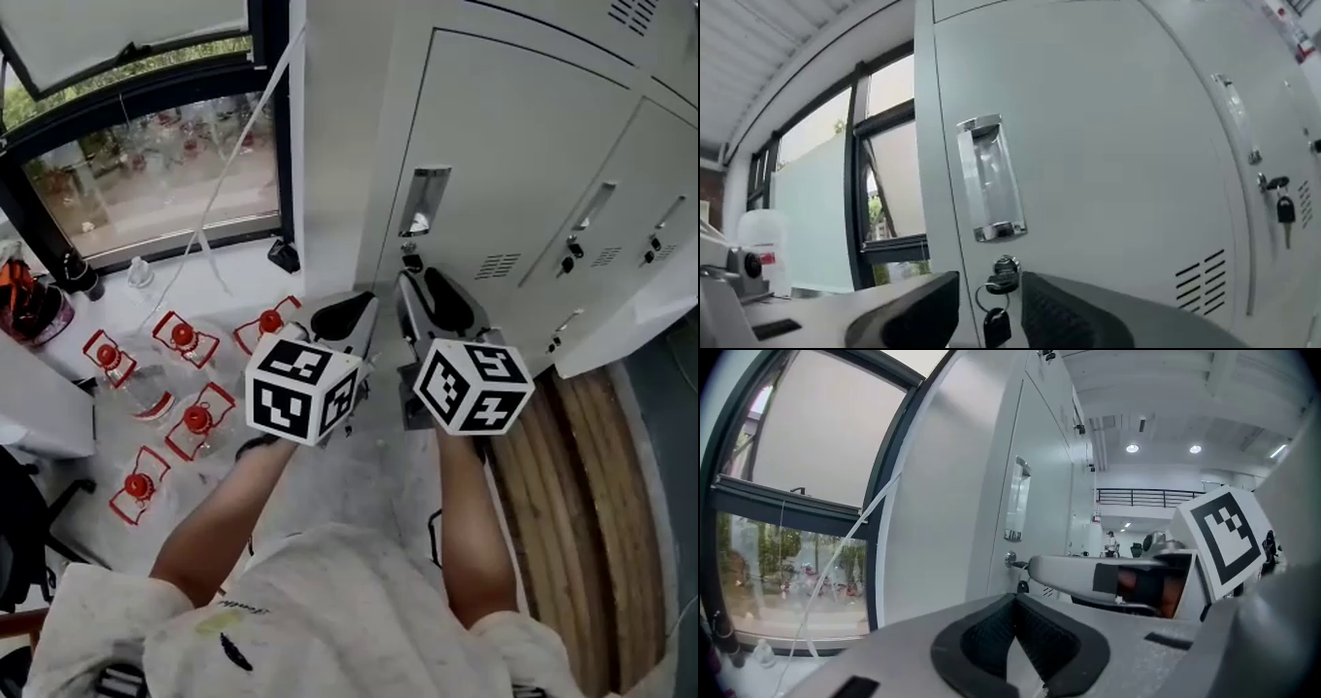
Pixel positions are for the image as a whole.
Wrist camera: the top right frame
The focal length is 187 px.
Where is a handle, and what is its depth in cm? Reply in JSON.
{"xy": [993, 177], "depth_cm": 15.3}
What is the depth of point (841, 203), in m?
1.138
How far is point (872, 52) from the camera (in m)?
1.244
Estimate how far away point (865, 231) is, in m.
1.043
